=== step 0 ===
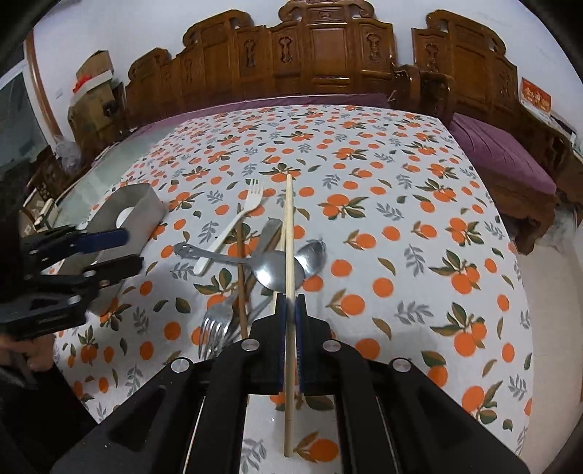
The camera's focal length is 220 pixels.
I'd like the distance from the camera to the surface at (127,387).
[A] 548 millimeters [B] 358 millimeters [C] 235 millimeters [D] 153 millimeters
[D] 153 millimeters
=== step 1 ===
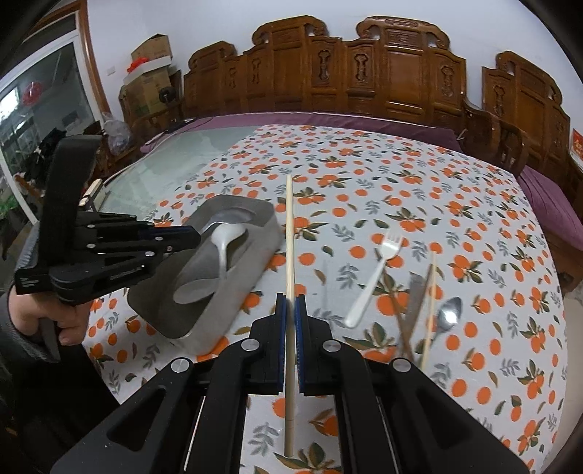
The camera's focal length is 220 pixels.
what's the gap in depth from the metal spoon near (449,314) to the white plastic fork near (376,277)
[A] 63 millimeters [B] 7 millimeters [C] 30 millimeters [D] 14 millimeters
[A] 63 millimeters
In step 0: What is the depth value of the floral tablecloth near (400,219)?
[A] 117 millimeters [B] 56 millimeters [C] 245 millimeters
[C] 245 millimeters
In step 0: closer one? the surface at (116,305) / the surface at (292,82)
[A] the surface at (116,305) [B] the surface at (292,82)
[A] the surface at (116,305)
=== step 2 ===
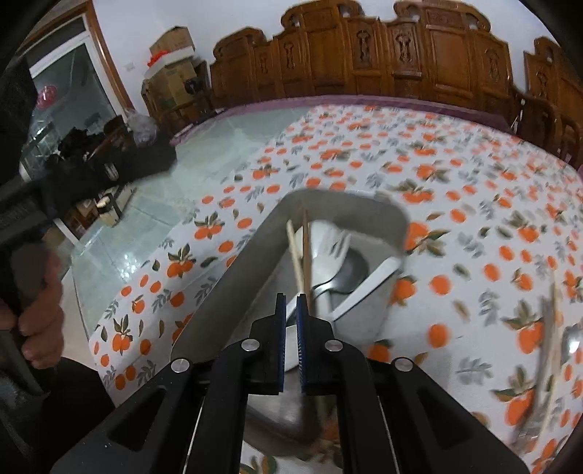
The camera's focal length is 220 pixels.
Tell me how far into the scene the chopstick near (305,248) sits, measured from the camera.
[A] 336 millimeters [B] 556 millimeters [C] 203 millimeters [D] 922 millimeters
[C] 203 millimeters
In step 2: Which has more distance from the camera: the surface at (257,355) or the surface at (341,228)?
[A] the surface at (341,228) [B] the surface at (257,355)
[A] the surface at (341,228)
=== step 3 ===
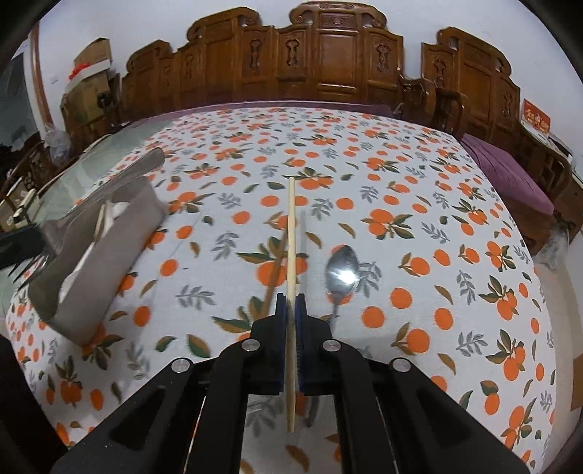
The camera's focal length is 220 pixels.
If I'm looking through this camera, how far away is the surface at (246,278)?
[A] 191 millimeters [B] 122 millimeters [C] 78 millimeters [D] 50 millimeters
[A] 191 millimeters
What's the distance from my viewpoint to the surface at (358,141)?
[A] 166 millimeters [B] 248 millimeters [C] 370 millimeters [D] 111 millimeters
[C] 370 millimeters
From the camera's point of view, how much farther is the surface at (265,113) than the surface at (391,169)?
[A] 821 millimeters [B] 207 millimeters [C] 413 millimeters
[B] 207 millimeters
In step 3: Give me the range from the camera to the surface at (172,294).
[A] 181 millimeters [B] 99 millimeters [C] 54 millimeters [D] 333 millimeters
[A] 181 millimeters
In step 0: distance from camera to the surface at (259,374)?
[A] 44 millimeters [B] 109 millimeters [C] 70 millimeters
[C] 70 millimeters
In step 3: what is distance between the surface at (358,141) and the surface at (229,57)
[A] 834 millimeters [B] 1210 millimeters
[B] 1210 millimeters
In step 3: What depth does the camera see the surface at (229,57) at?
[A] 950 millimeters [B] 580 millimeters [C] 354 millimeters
[A] 950 millimeters
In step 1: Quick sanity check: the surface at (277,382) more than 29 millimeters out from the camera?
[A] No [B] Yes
[B] Yes
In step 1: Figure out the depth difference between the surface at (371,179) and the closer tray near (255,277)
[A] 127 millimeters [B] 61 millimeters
[A] 127 millimeters
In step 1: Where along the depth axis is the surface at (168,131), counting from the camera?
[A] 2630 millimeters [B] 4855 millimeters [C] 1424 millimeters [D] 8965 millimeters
[C] 1424 millimeters
